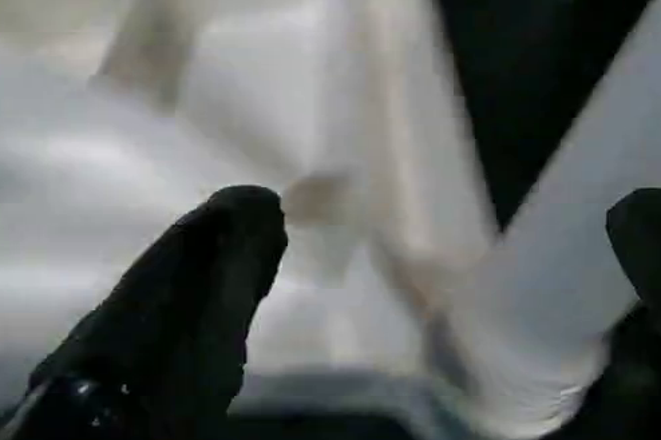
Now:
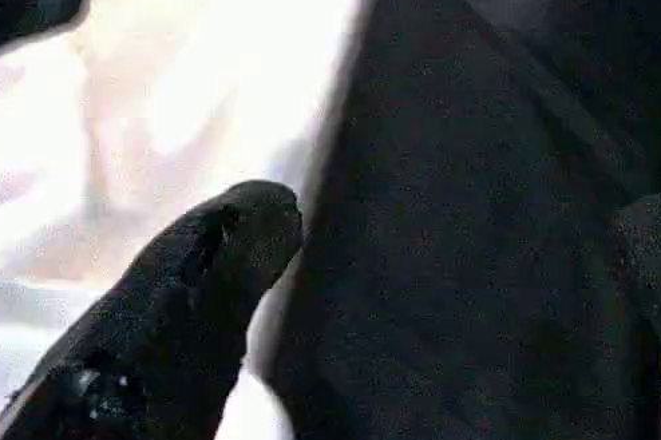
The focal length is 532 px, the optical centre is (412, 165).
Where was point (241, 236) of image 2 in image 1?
on the gripper
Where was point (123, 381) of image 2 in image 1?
on the gripper
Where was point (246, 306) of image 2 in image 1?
on the gripper
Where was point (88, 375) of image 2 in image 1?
on the gripper
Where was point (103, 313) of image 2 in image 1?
on the gripper
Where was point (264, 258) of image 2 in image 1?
on the gripper
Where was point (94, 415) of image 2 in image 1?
on the gripper
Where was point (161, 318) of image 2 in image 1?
on the gripper
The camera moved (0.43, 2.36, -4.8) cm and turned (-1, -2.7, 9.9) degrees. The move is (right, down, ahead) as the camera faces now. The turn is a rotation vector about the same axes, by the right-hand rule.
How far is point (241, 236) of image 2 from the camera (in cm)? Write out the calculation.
In image 1: it moves with the camera, so can't triangulate
Estimated depth: about 8.0 cm
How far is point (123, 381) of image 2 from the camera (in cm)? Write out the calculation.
In image 1: it moves with the camera, so can't triangulate
Estimated depth: about 5.5 cm
